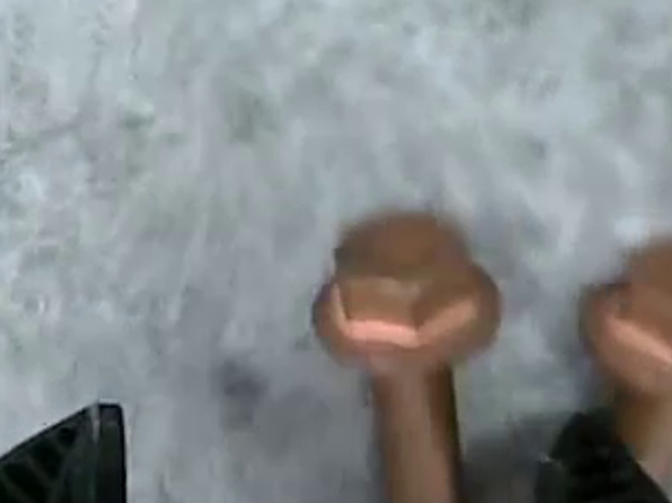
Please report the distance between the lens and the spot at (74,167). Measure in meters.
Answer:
0.118 meters or so.
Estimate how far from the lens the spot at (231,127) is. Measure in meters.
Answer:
Roughly 0.116 meters.
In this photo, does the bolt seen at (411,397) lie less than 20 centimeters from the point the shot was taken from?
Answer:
yes
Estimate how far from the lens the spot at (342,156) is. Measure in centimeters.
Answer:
The depth is 11.8 centimeters.
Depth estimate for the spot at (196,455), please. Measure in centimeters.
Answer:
Maybe 13.9 centimeters.
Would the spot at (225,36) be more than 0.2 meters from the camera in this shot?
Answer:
no
